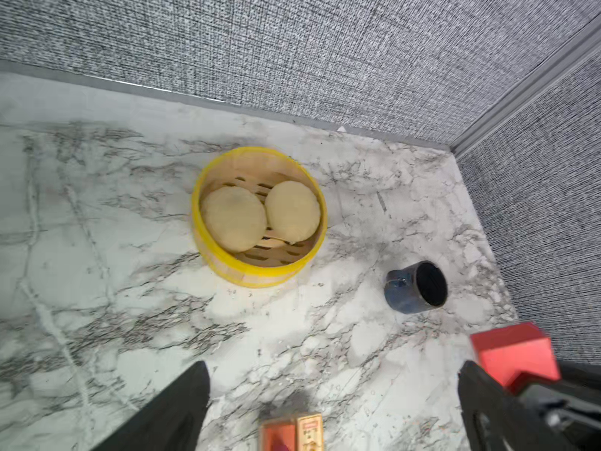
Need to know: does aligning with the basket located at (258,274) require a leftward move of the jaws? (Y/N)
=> Y
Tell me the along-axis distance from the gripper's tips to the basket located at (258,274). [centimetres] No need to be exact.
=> 17 cm
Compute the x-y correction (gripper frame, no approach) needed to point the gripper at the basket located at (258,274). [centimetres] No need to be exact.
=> 8 cm to the left and 8 cm down
